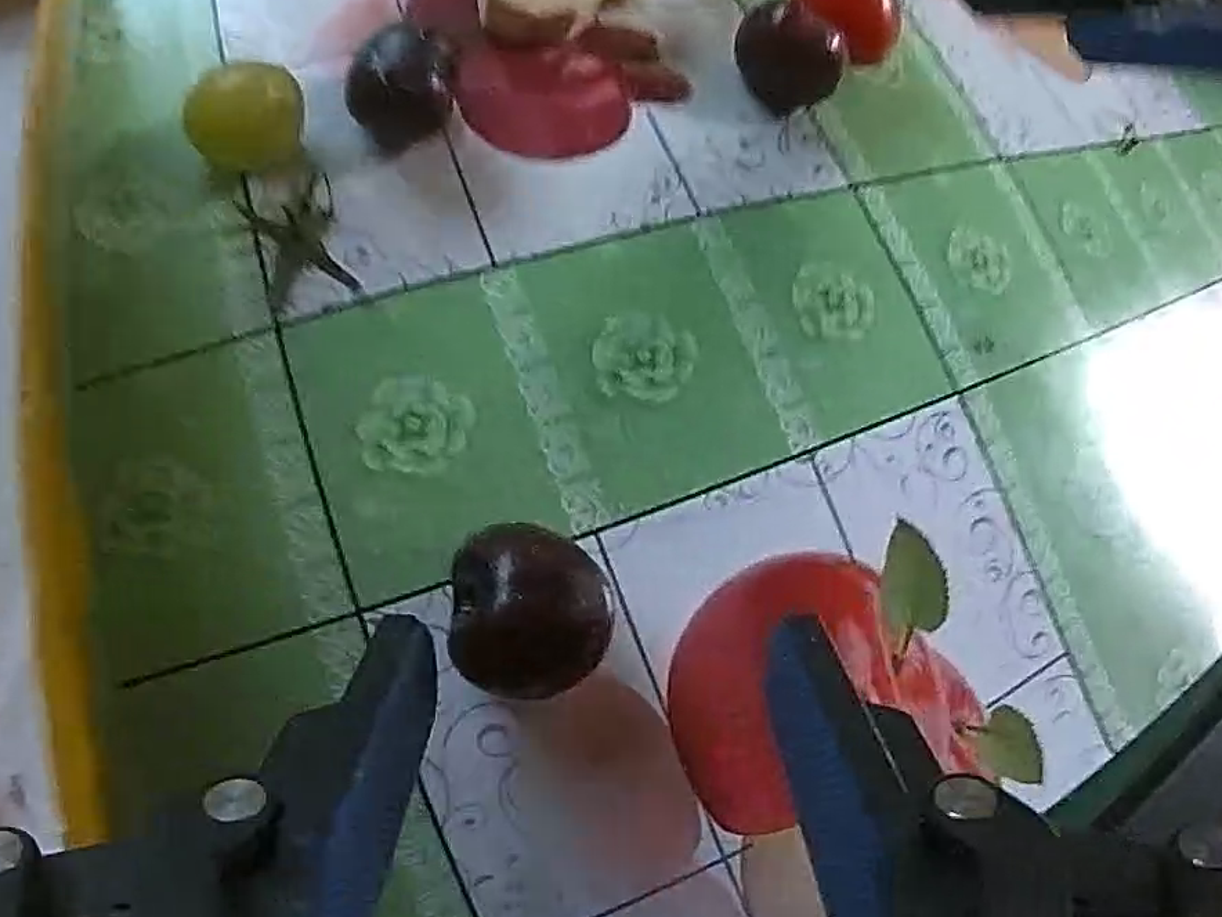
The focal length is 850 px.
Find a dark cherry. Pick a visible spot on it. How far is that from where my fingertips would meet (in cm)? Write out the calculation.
Where the fingertips would meet: pixel (596, 637), depth ≈ 13.1 cm
Dark cherry: pixel (537, 617), depth ≈ 13.1 cm
Ahead = object depth − fingertip depth = 13.1 − 13.1 = 0.0 cm
Right of the fingertips ≈ -0.9 cm
Down from the fingertips ≈ -0.3 cm
Distance = √(ahead² + right² + down²) = √(0.0² + (-0.9)² + (-0.3)²) = 0.9 cm
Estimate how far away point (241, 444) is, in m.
0.151
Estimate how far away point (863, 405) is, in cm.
18.3
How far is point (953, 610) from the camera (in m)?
0.172
